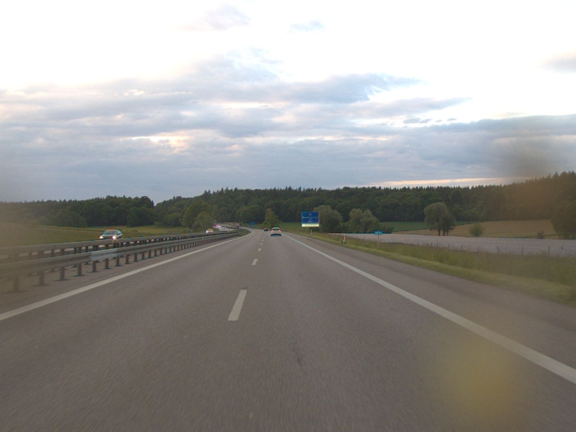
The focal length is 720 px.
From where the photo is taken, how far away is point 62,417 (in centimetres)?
602

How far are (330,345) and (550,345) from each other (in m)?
2.99

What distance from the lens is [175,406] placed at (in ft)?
20.7

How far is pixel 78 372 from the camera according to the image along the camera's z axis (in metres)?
7.93

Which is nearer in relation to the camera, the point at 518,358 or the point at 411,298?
the point at 518,358

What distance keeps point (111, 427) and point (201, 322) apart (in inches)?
252

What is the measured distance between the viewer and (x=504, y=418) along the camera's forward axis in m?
5.97

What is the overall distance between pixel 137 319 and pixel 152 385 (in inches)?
213

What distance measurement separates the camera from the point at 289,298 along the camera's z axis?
16.1 meters

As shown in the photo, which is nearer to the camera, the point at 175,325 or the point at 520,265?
the point at 175,325

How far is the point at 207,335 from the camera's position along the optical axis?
419 inches

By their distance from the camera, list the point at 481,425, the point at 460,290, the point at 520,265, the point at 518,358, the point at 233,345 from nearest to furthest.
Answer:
the point at 481,425, the point at 518,358, the point at 233,345, the point at 460,290, the point at 520,265

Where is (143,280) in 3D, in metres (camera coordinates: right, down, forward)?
(-4.30, 1.84, 21.56)

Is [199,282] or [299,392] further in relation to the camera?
[199,282]

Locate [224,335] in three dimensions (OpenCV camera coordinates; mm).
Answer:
(-942, 1682, 10689)

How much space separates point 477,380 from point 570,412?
4.55 feet

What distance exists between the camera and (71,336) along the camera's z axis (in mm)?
10400

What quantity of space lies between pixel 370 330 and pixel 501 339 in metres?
1.97

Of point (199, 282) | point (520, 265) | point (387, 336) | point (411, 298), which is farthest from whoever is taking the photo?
point (520, 265)

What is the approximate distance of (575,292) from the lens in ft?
51.4

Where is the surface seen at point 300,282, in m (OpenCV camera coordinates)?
(0.36, 1.85, 20.83)

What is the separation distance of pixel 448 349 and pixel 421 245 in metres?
37.4

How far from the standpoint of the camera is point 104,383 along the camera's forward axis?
24.2 ft
